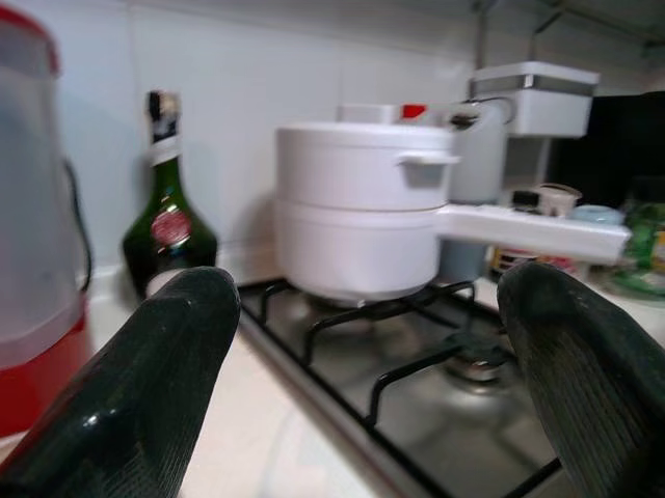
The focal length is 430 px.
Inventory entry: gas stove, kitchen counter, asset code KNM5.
<question>Range to the point at (526,355)? (Unit: centimetres) Leave out the unit.</question>
<answer>8.7</answer>
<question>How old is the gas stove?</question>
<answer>The photo can't show how old the stove is.</answer>
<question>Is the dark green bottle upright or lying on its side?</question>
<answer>It is upright.</answer>
<question>How much is the distance from the long handle at (535,230) to the red seal at (168,228)? (Unit: centimetres) Leave out the unit.</question>
<answer>36.1</answer>
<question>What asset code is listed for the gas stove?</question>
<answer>The asset code listed for the gas stove is KNM5.</answer>
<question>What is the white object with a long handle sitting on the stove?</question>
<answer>It is a white cooking pot, with a second white section stacked on top.</answer>
